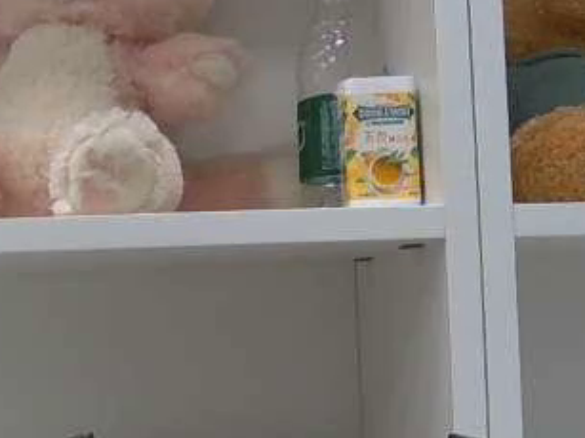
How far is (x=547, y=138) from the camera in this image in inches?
17.22

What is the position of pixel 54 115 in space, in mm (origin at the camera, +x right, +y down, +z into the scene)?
(-155, -67, 481)

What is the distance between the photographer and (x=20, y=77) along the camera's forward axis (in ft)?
1.648

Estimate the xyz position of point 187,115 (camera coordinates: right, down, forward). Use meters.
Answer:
(-0.072, -0.070, 0.513)

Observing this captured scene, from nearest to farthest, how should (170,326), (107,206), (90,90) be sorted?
(107,206)
(90,90)
(170,326)

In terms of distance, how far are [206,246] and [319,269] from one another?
24.6 centimetres

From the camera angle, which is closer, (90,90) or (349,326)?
(90,90)

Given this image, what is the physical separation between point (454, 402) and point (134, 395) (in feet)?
1.005

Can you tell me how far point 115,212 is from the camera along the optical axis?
0.408 meters

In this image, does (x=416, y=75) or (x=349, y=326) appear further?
(x=349, y=326)

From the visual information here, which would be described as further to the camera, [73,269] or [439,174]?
[73,269]

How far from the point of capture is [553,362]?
0.653 meters

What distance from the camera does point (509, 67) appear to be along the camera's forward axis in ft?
1.897

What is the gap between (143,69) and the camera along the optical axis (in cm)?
51.9

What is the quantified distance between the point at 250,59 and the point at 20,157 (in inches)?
9.48

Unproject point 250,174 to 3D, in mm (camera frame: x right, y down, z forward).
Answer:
(-33, -33, 577)

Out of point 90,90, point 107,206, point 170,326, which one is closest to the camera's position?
point 107,206

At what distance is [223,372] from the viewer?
24.29 inches

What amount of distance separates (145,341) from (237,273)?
9.6cm

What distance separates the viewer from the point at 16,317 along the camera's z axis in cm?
60.1

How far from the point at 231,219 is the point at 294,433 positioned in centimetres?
29.1

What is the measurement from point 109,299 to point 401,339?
251mm

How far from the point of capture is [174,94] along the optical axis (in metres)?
0.505
